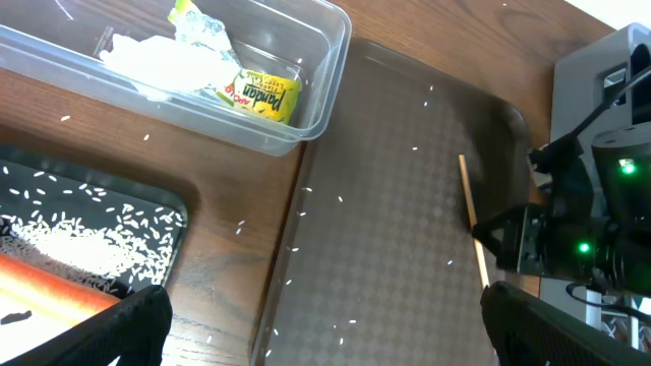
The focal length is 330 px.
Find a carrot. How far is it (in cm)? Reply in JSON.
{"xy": [64, 300], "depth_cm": 24.7}
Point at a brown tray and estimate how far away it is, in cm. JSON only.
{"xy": [367, 272], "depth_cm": 35.3}
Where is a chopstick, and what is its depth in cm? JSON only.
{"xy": [462, 158], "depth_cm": 42.2}
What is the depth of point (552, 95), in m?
0.503
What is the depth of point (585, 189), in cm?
28.0
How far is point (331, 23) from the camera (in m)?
0.305
